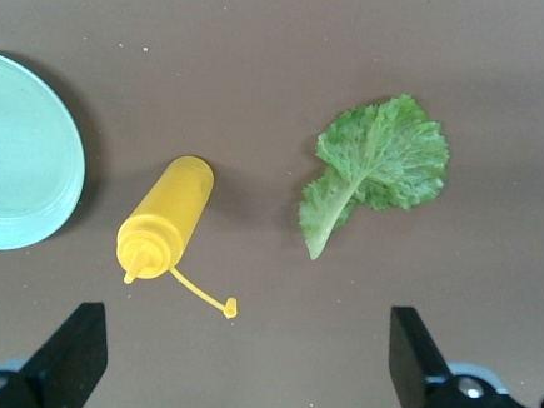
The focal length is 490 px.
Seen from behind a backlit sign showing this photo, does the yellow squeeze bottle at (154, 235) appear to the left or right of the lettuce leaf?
Right
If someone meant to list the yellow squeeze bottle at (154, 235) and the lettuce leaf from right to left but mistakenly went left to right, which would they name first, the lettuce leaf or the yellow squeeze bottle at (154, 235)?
The yellow squeeze bottle
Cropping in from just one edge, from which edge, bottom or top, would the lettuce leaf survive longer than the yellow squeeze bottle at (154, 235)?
Bottom
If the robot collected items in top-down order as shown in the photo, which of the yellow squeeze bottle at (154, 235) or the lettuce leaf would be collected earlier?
The lettuce leaf
